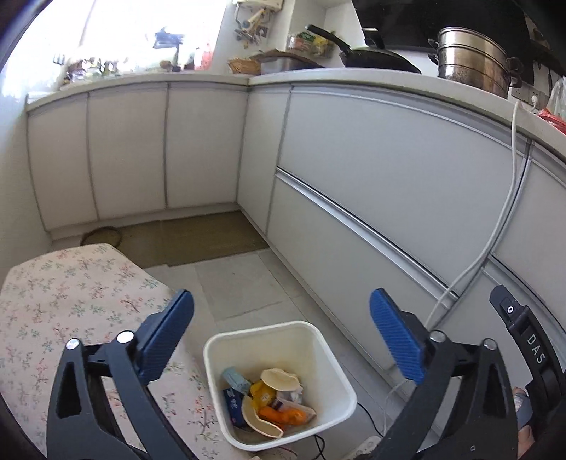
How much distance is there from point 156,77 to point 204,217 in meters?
0.796

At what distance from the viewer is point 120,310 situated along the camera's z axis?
0.333 metres

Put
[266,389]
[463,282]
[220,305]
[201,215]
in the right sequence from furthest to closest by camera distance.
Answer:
[201,215], [220,305], [266,389], [463,282]

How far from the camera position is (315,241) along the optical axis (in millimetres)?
685

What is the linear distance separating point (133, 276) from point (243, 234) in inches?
27.93

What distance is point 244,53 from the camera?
117.9 cm

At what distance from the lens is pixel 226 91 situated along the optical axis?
2.841 feet

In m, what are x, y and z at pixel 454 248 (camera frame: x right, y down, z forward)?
(0.323, 0.033, 0.317)

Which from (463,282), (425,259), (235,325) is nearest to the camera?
(463,282)

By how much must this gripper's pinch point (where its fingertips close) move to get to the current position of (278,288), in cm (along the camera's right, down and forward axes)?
(-1.6, 19.1, 71.2)

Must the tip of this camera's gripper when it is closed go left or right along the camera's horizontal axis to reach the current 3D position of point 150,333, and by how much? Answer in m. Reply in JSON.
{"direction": "left", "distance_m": 0.053}

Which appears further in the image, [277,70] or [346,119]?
[277,70]

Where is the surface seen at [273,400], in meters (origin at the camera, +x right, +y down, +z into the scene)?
(-0.022, 0.404, 0.407)

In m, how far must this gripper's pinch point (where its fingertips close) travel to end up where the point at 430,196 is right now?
0.374

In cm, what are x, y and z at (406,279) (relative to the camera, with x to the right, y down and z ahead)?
(27.2, 10.6, 41.7)

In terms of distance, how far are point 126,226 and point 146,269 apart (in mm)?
382

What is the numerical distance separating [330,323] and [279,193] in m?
0.518

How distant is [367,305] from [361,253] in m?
0.143

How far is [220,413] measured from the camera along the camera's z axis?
0.227 meters

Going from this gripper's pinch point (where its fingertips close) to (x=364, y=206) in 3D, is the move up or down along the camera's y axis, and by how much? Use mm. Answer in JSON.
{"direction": "up", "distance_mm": 94}

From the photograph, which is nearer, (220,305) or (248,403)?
(248,403)

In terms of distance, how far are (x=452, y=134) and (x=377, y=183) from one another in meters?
0.212

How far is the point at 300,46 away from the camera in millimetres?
993

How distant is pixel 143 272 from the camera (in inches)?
17.66

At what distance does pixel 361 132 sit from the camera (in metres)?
0.463

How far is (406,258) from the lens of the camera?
41.1cm
